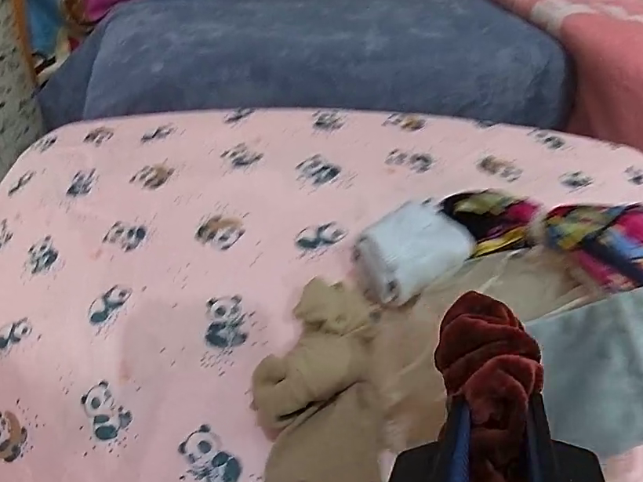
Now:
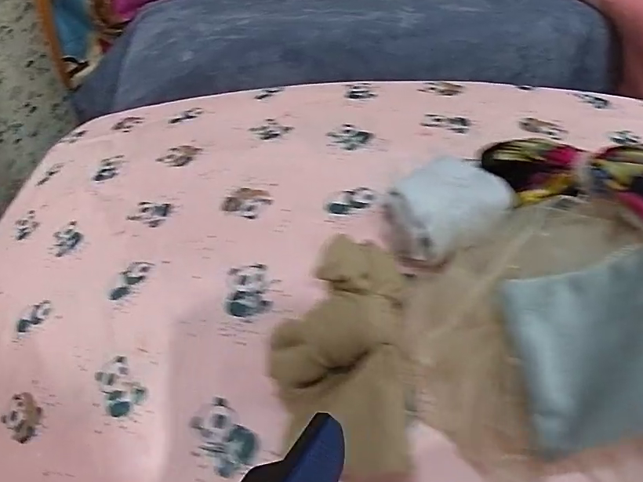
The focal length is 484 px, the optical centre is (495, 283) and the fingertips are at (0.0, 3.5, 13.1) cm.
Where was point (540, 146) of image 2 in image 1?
[500, 200]
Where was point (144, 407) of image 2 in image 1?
[130, 431]
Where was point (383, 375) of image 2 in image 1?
[356, 409]
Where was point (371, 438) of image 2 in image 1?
[346, 466]
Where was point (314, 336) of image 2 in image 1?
[295, 373]
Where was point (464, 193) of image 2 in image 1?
[430, 243]
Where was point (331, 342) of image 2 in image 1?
[311, 379]
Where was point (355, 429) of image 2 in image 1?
[332, 457]
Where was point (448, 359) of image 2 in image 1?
[414, 395]
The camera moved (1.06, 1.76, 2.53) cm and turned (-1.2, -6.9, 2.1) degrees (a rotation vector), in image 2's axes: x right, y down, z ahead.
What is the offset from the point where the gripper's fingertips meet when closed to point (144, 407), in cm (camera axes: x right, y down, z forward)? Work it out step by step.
Match in image 1: (130, 431)
Lens distortion: too large to triangulate
Estimated depth ≈ 18.2 cm
Right of the camera ≈ -16.9 cm
Down from the camera ≈ 6.0 cm
From the fingertips = (right, down, depth) - fingertips = (-16.9, 6.0, 18.2) - (0.0, 3.5, 13.1) = (-16.9, 2.5, 5.1) cm
Between the fingers? no
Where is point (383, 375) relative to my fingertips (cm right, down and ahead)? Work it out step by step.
Match in image 1: (356, 409)
Lens distortion: small
Corrected for the turn = (356, 409) rotated by (1.2, 6.9, -2.1) degrees = (422, 399)
Parallax in x = 422 - 383 = 39 px
Pixels from centre = 422 - 495 = -73 px
Depth = (focal length · move right - pixels from centre · move ahead) / parallax = (484 · 1.06 - (-73) · 2.53) / 39 = (513.04 - (-184.69)) / 39 = 697.73 / 39 = 17.9 cm
Right of the camera ≈ -4.3 cm
Down from the camera ≈ 3.5 cm
From the fingertips = (right, down, depth) - fingertips = (-4.3, 3.5, 17.9) - (0.0, 3.5, 13.1) = (-4.3, 0.0, 4.8) cm
Between the fingers? no
